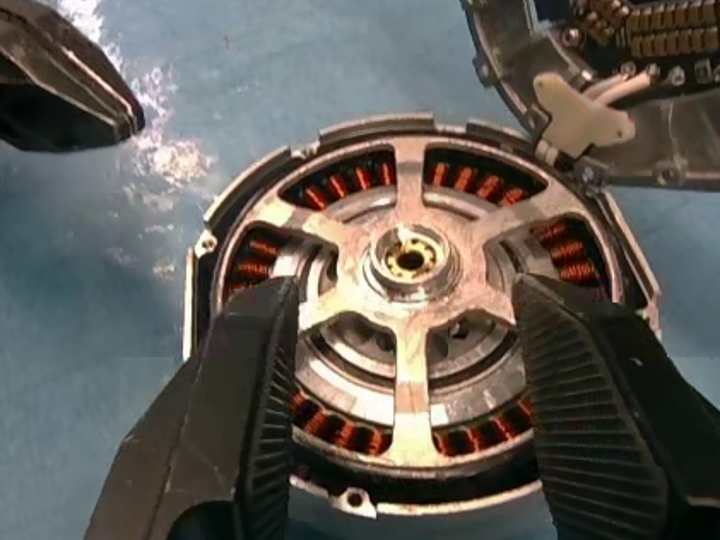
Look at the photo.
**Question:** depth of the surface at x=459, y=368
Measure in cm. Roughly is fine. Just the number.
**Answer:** 12

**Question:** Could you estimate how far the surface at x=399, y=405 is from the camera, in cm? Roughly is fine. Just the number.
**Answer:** 12

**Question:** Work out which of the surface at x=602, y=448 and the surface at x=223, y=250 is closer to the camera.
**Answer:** surface at x=602, y=448

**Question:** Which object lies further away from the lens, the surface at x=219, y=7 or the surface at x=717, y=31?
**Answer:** surface at x=219, y=7

